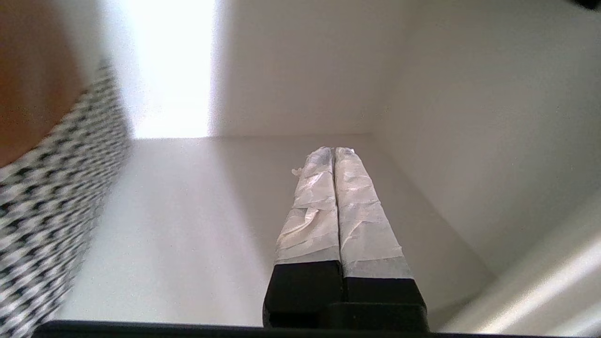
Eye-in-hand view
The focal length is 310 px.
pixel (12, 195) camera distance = 28 centimeters
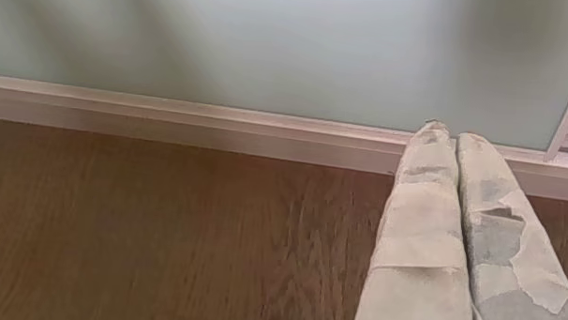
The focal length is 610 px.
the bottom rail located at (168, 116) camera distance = 79 centimeters
